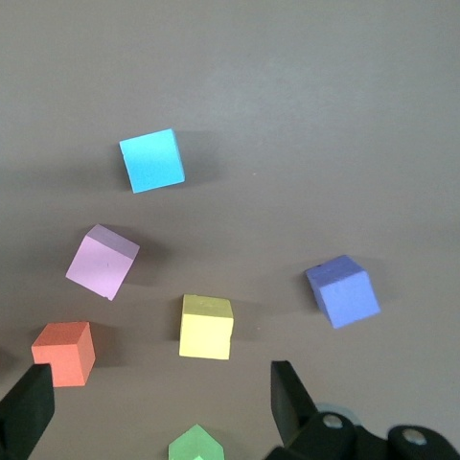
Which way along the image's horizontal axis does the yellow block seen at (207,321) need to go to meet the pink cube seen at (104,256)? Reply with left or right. left
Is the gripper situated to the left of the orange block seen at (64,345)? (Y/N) N
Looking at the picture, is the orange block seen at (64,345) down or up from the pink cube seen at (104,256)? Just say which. down
